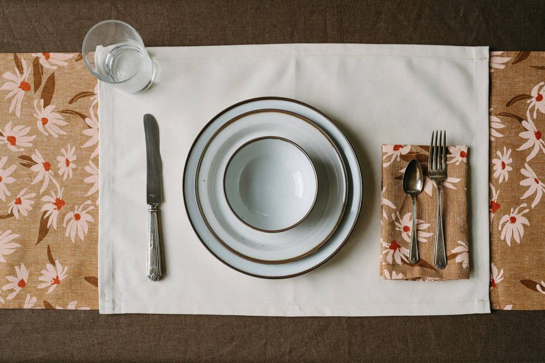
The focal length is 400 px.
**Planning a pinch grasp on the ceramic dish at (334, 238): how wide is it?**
24.7 cm

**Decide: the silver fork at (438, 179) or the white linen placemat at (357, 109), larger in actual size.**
The white linen placemat

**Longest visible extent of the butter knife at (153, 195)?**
23.5 cm

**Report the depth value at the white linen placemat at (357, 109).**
56.8 cm

